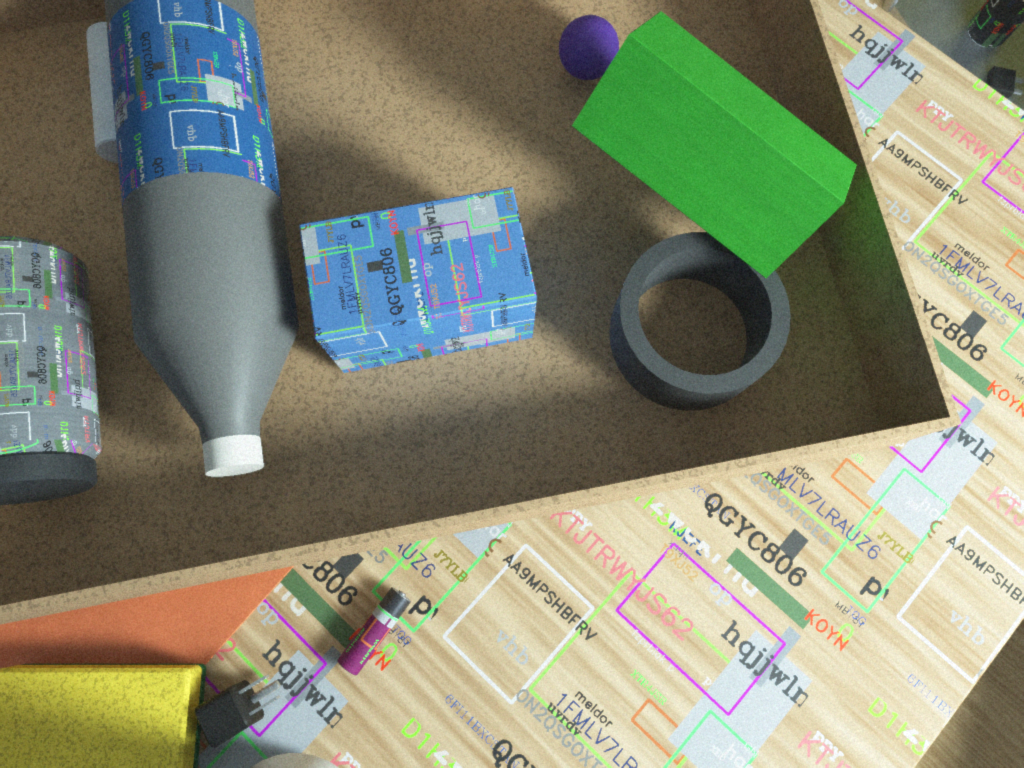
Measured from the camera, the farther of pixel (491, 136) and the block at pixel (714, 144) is pixel (491, 136).
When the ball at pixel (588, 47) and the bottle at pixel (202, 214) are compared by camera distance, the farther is the ball.
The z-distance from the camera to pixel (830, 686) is 44.1 cm.
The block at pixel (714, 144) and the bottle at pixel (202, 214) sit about 27.3 cm from each other.
